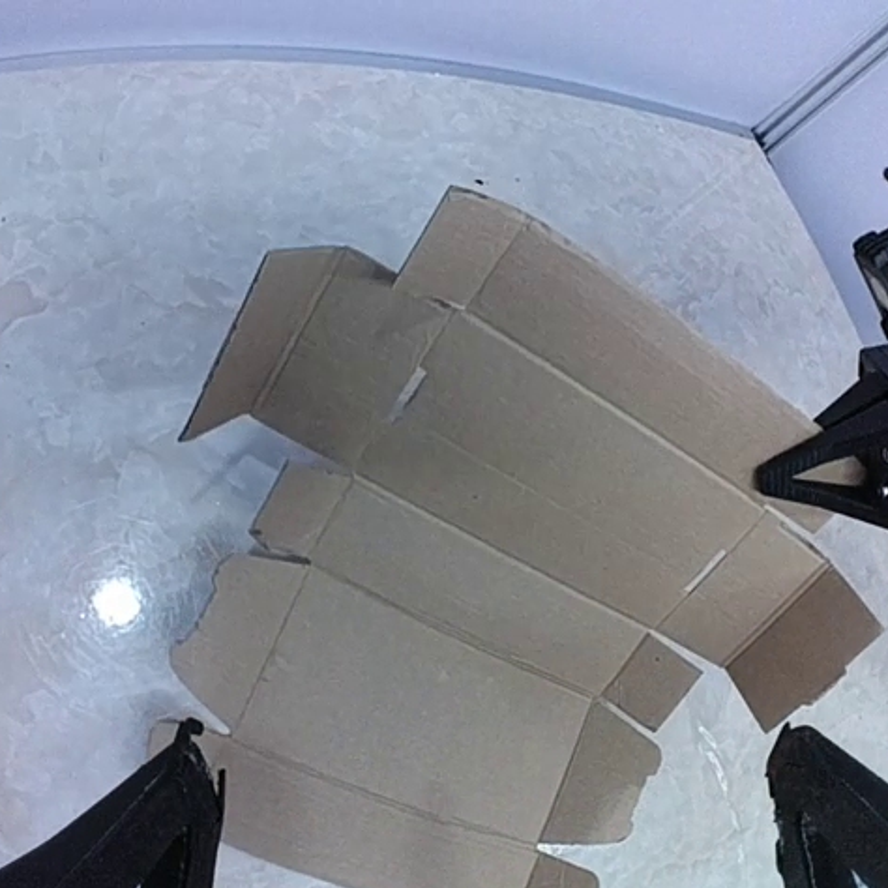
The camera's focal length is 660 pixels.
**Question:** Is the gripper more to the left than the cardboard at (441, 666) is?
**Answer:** No

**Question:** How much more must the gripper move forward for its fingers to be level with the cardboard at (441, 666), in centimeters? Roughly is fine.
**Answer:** I'd say 18 cm.

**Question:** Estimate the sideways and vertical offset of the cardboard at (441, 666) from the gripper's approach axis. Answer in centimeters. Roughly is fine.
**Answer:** Go 2 cm left and 15 cm down.

